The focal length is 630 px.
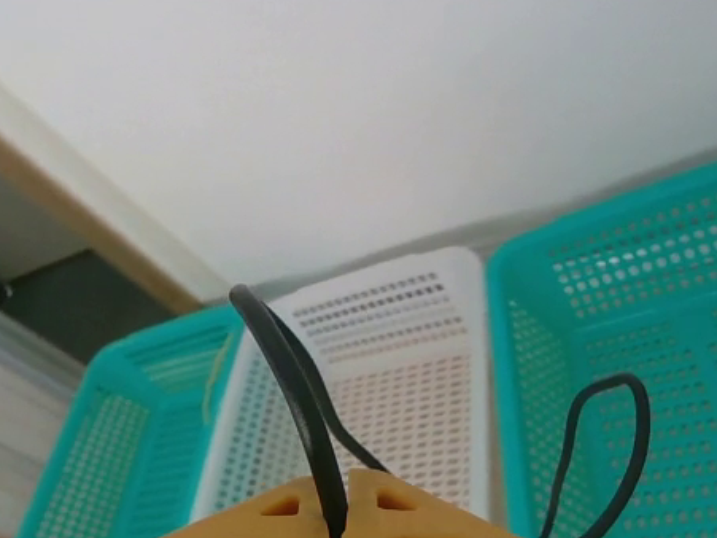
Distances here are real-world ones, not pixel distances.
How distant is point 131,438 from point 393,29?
0.585 m

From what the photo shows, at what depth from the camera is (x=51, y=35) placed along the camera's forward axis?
0.569 m

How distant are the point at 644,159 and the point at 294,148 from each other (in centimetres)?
33.2

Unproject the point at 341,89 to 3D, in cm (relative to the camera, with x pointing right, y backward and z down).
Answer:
(-1.6, -56.9, -16.2)

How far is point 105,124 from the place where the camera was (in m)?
0.648

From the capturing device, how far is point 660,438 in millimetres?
467

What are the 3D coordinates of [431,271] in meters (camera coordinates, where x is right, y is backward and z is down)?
(0.067, -0.576, 0.002)

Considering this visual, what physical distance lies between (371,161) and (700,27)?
0.298 metres

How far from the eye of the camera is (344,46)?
53.2 centimetres

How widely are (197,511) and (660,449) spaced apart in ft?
1.228

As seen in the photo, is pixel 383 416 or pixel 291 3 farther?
pixel 383 416

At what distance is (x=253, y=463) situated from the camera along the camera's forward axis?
0.586 metres

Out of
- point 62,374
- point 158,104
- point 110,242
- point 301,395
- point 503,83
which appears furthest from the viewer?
point 62,374

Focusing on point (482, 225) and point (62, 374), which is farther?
point (62, 374)

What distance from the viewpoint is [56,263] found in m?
3.425

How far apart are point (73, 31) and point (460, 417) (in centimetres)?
49.6

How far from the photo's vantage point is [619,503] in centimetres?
44.0

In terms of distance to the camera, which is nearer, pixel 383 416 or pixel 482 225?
pixel 383 416

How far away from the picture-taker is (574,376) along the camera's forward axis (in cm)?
53.0

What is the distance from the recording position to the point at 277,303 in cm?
64.7

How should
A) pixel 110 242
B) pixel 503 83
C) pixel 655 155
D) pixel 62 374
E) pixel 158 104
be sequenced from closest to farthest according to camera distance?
pixel 503 83
pixel 655 155
pixel 158 104
pixel 110 242
pixel 62 374

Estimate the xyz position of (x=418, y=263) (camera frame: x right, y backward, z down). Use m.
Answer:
(0.055, -0.576, -0.005)

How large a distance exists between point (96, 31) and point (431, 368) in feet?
1.455
